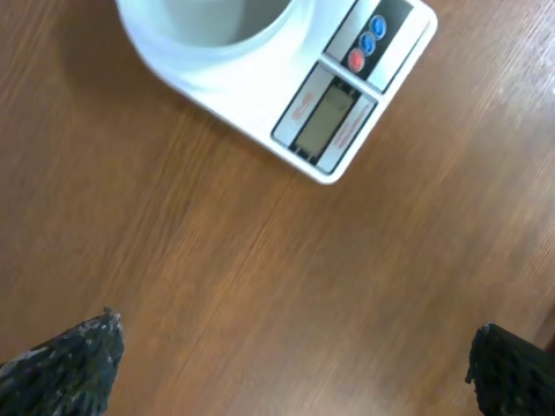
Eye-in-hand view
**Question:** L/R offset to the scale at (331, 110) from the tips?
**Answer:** 2.2 cm right

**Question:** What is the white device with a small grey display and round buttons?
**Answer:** A digital scale

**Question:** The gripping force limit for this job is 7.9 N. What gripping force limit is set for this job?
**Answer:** The gripping force limit is 7.9 N.

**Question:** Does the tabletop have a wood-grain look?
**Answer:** Yes, the tabletop has a brown wood-grain look.

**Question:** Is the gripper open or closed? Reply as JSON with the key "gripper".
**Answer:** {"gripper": "open"}

